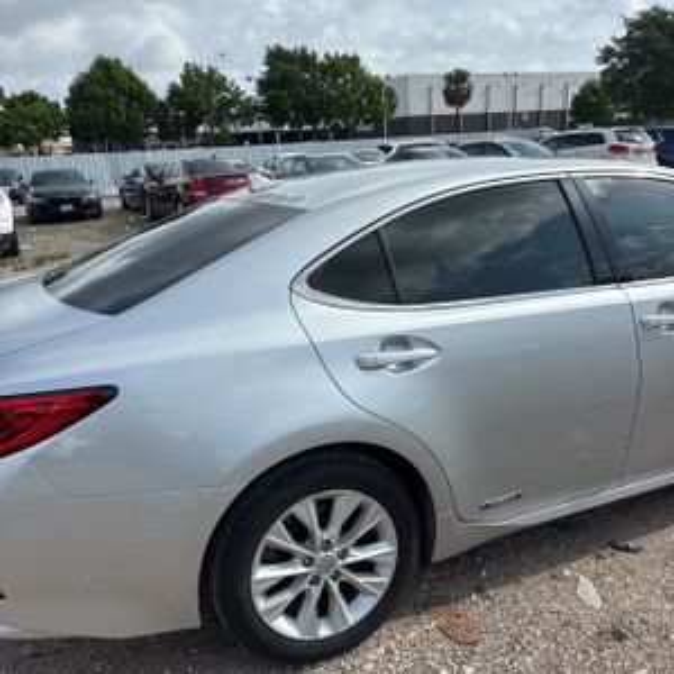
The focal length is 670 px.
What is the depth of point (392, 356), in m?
1.92
